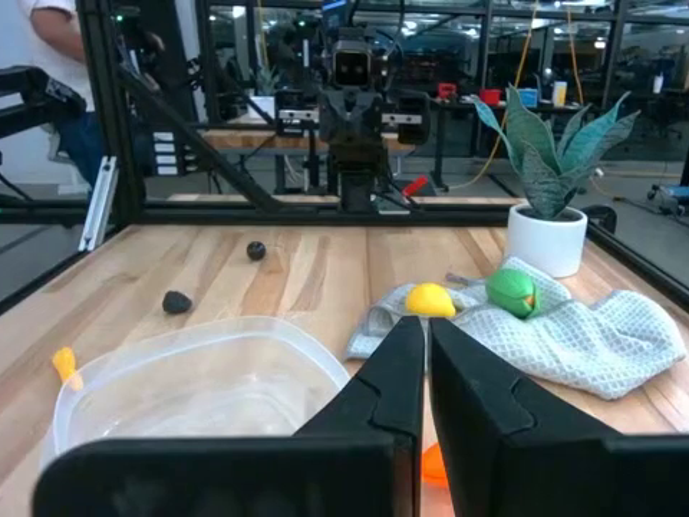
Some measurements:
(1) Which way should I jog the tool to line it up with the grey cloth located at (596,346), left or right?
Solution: right
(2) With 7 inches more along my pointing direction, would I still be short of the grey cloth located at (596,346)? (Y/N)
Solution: Y
